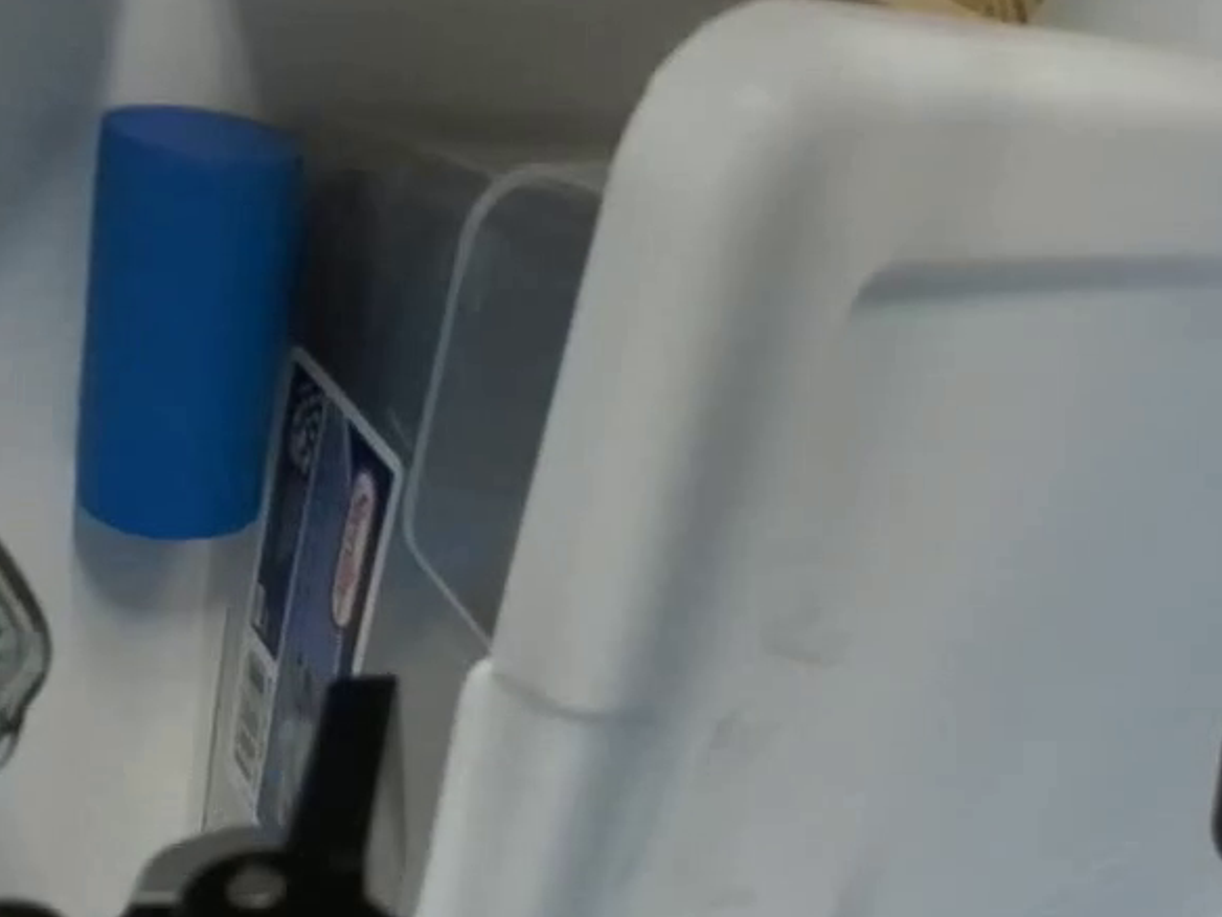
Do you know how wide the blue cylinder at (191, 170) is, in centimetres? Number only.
3.0

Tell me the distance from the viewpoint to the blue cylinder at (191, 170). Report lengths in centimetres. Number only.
22.1

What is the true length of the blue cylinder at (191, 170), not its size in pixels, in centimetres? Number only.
6.6

